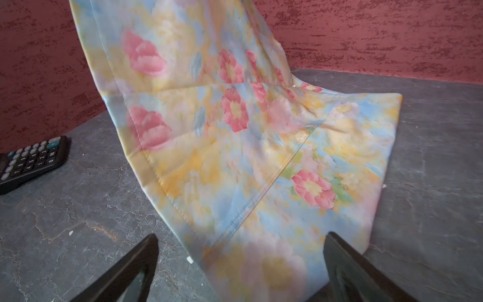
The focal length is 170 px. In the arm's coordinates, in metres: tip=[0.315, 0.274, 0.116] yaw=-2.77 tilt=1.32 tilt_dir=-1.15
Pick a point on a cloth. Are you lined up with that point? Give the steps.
Cloth: at (257, 154)
Going straight down, the gripper lands at: (259, 290)
Offset right in the image ≈ 0.013 m
Offset up in the image ≈ 0.126 m
Image right, in the arm's axes = (cos(yaw), sin(yaw)) = (cos(-2.77), sin(-2.77)) = (-0.932, -0.363)
Image up, in the arm's axes = (-sin(yaw), cos(yaw)) = (0.363, -0.932)
Move = offset right × image right + offset up × image up = 0.013 × (-0.932, -0.363) + 0.126 × (0.363, -0.932) = (0.034, -0.122) m
Goal = tip + move = (0.315, 0.274) + (0.034, -0.122) = (0.349, 0.152) m
Distance to move = √(0.034² + (-0.122)²) = 0.127 m
Lined up (within 0.02 m)? 0.127 ≥ 0.02, so no
